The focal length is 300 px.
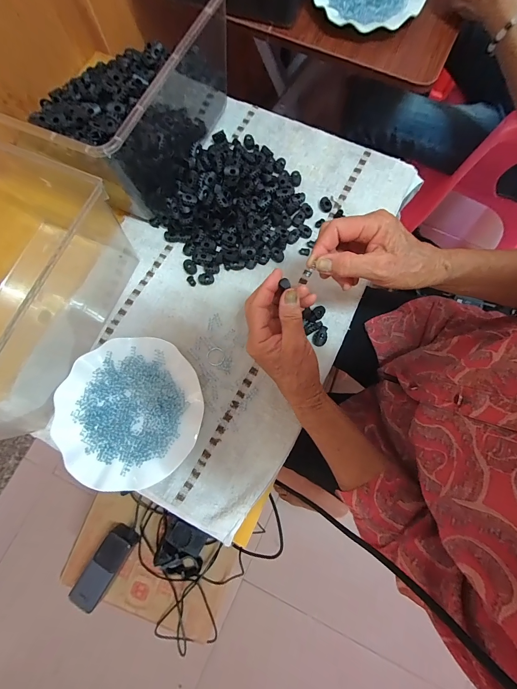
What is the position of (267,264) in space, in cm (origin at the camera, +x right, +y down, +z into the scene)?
(1.3, -11.7, 44.5)

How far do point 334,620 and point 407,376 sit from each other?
759 mm

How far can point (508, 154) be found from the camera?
548 mm

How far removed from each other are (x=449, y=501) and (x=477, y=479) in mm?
30

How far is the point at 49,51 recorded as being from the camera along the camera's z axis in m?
0.49

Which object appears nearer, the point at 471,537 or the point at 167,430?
the point at 471,537

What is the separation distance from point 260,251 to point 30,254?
34.5cm

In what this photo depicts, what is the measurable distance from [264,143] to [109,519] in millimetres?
763

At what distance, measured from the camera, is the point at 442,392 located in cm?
31.9

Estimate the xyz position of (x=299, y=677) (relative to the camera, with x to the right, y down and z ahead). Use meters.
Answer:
(0.136, 1.092, 0.995)

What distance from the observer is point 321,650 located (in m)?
1.06

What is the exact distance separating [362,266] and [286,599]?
2.890 feet

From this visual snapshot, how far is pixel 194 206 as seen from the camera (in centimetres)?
43.8

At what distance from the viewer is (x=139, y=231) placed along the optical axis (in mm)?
458

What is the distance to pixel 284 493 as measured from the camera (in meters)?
0.83

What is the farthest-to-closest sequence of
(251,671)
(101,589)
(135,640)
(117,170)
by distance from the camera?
(135,640), (251,671), (101,589), (117,170)

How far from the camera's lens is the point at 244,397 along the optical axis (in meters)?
0.40

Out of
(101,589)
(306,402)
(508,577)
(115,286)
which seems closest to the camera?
(508,577)

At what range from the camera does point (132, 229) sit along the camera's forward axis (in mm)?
458

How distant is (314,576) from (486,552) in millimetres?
773

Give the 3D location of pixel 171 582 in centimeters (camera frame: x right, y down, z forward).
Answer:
(-16.7, 45.7, 58.3)

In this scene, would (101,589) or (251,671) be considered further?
(251,671)

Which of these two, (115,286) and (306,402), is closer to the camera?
(306,402)
